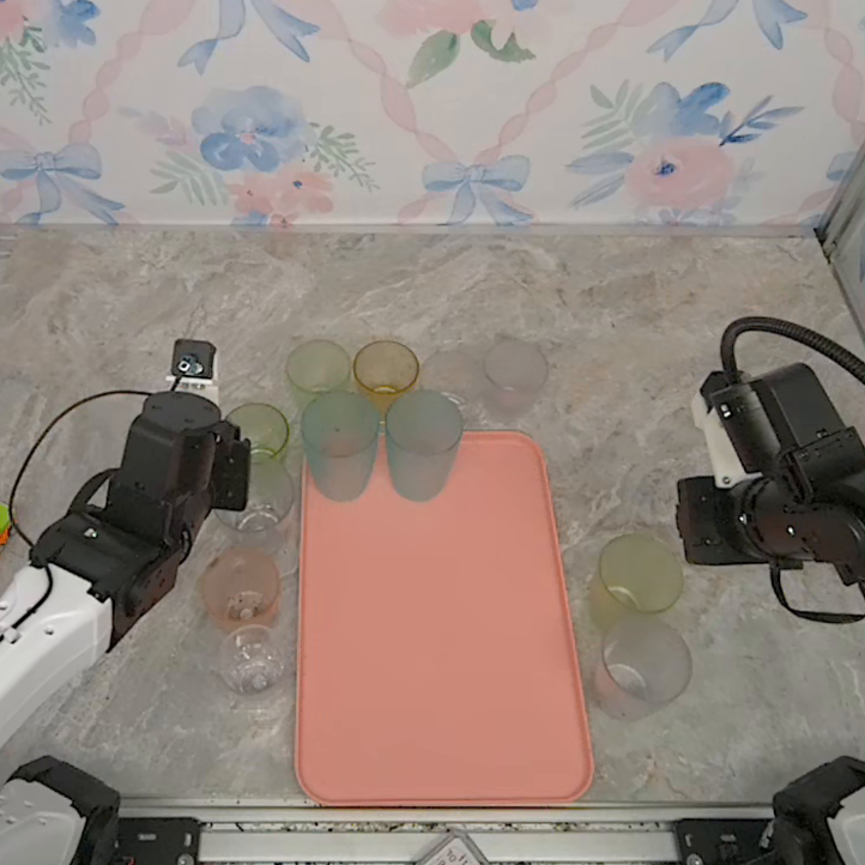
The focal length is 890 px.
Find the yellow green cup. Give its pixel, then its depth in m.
(624, 585), 0.911 m
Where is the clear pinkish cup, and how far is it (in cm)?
(642, 667), 86.1 cm
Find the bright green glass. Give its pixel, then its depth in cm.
(266, 423), 96.5 cm
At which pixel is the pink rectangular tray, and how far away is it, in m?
(437, 665), 0.858 m
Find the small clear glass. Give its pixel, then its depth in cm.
(252, 661), 86.7 cm
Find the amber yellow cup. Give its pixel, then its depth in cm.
(388, 360), 102.7 cm
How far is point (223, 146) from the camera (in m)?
1.182
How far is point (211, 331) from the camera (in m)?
1.139
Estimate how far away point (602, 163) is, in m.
1.206
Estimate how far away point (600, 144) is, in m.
1.183
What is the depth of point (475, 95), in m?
1.118
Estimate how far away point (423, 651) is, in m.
0.863
